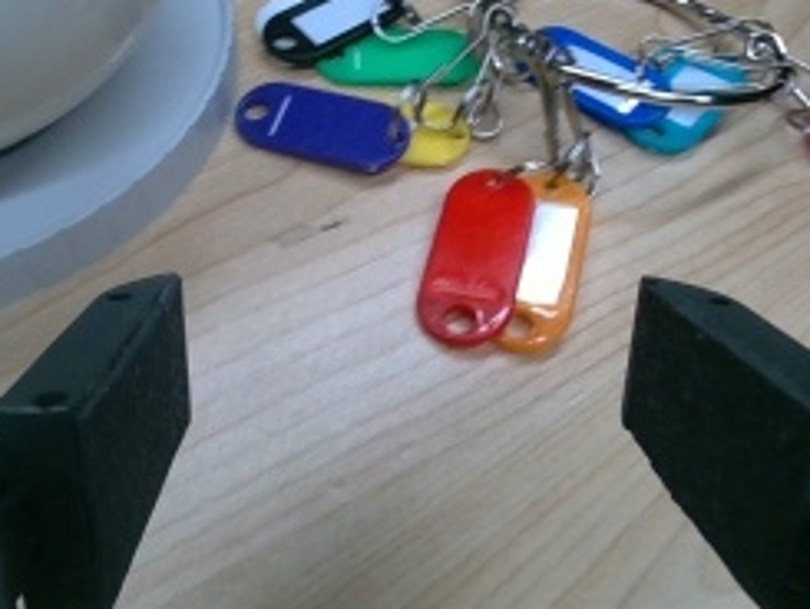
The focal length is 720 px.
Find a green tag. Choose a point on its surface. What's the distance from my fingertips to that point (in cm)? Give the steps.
Where the fingertips would meet: pixel (406, 326), depth ≈ 11.2 cm
Green tag: pixel (378, 61), depth ≈ 20.5 cm
Ahead = object depth − fingertip depth = 20.5 − 11.2 = 9.3 cm
Right of the fingertips ≈ 0.1 cm
Down from the fingertips ≈ -7.0 cm
Distance = √(ahead² + right² + down²) = √(9.3² + 0.1² + (-7.0)²) = 11.6 cm
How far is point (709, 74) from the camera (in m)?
0.204
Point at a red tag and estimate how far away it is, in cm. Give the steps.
Location: (487, 210)
Edges: (433, 248), (520, 268)
Apparent size = √((520 − 433)² + (268 − 248)²) = 89 px
True size ≈ 2.0 cm
Distance = focal length × true size / apparent size = 720 × 2.0 / 89 = 16.2 cm
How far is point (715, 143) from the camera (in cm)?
19.8
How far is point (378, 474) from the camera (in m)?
0.143
